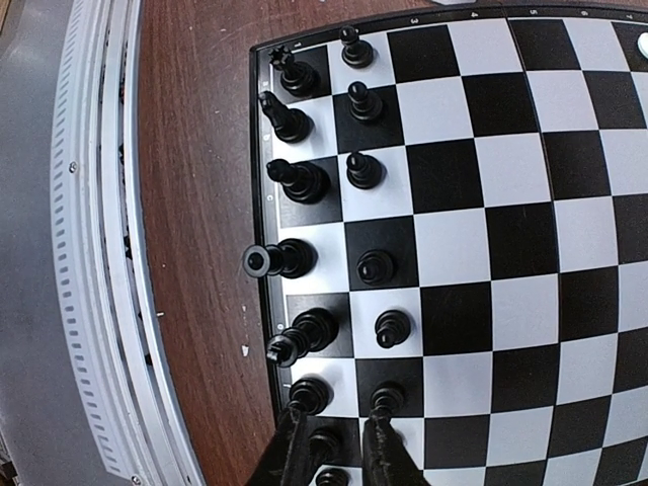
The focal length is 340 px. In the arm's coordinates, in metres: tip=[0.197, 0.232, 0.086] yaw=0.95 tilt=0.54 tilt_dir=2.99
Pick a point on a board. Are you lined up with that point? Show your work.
Board: pixel (527, 253)
Spot straight below the gripper: (369, 367)
Gap right in the image ≈ 0.071 m
Gap up in the image ≈ 0.050 m
Image right, in the arm's axes = (cos(yaw), sin(yaw)) = (cos(0.95), sin(0.95)) = (0.582, 0.813)
Image up, in the arm's axes = (-sin(yaw), cos(yaw)) = (-0.813, 0.582)
Move = gap right × image right + gap up × image up = 0.071 × (0.582, 0.813) + 0.050 × (-0.813, 0.582) = (0.001, 0.087) m
Goal = tip + move = (0.197, 0.232) + (0.001, 0.087) = (0.198, 0.319) m
Length of the move = √(0.001² + 0.087²) = 0.087 m
Lined up (within 0.02 m)? 0.087 ≥ 0.02, so no
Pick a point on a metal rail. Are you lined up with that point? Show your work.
Metal rail: pixel (101, 253)
Spot straight below the gripper: (369, 367)
Gap right in the image ≈ -0.206 m
Gap up in the image ≈ 0.057 m
Image right, in the arm's axes = (cos(yaw), sin(yaw)) = (cos(0.95), sin(0.95)) = (0.582, 0.813)
Image up, in the arm's axes = (-sin(yaw), cos(yaw)) = (-0.813, 0.582)
Move = gap right × image right + gap up × image up = -0.206 × (0.582, 0.813) + 0.057 × (-0.813, 0.582) = (-0.166, -0.134) m
Goal = tip + move = (0.197, 0.232) + (-0.166, -0.134) = (0.031, 0.098) m
Length of the move = √((-0.166)² + (-0.134)²) = 0.213 m
Lined up (within 0.02 m)? 0.213 ≥ 0.02, so no
